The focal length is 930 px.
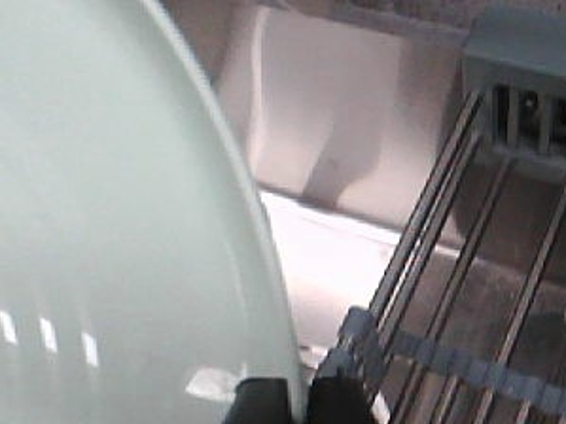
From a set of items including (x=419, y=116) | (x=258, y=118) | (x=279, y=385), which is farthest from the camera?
(x=258, y=118)

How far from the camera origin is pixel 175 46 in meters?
0.136

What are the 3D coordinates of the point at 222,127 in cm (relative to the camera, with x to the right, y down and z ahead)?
(-0.9, -1.2, 13.6)

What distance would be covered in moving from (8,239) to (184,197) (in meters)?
0.032

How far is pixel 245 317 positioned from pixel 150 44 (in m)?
0.044

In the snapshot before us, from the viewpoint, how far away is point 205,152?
144mm

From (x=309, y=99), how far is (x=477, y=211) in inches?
5.34

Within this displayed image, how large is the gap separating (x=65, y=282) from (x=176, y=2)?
422 mm

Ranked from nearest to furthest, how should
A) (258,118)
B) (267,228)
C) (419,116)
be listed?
(267,228) < (419,116) < (258,118)

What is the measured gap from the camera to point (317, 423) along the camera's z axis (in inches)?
4.03

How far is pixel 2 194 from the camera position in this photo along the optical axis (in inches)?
6.15

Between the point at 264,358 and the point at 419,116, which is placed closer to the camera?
the point at 264,358

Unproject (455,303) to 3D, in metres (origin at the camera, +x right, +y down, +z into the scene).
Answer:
(0.085, 0.046, 0.462)

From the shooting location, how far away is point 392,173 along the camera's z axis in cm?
58.0

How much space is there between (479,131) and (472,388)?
0.137 metres

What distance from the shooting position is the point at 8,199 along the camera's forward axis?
0.156m

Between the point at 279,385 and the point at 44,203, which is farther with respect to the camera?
the point at 44,203

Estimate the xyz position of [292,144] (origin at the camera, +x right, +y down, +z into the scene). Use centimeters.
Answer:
(0.6, -4.4, 61.4)

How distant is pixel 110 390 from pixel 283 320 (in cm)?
3.5

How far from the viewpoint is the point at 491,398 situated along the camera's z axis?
0.423 meters

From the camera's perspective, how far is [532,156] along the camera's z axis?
1.627 ft

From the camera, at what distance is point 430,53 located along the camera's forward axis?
0.488 metres
